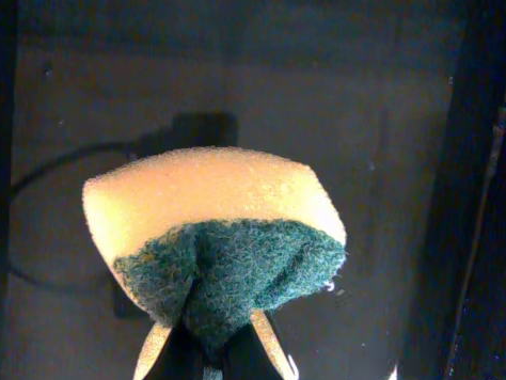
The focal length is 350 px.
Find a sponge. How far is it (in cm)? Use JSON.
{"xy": [219, 233], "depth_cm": 7.1}
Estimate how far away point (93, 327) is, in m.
0.127
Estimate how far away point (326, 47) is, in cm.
11.9
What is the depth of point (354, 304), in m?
0.132
